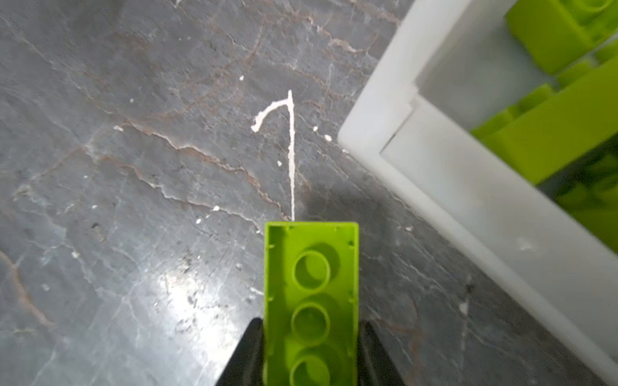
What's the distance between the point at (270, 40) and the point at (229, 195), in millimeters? roughly 74 mm
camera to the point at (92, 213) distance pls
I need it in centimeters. roughly 12.7 cm
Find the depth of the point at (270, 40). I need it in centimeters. roughly 12.7 cm
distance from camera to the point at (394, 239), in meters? roughly 0.117 m
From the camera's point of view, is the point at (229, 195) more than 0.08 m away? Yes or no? yes
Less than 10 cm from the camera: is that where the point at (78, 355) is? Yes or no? no
